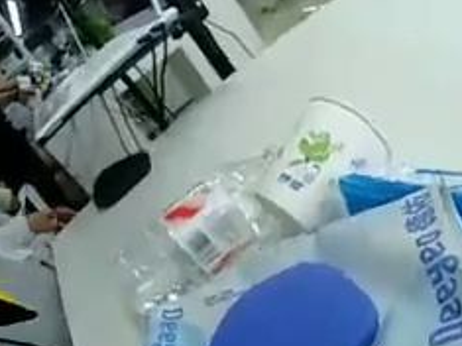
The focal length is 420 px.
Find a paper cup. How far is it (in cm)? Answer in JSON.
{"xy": [335, 140], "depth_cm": 25.8}
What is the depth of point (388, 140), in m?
0.326
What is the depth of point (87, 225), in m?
0.543
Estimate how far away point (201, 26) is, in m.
0.689
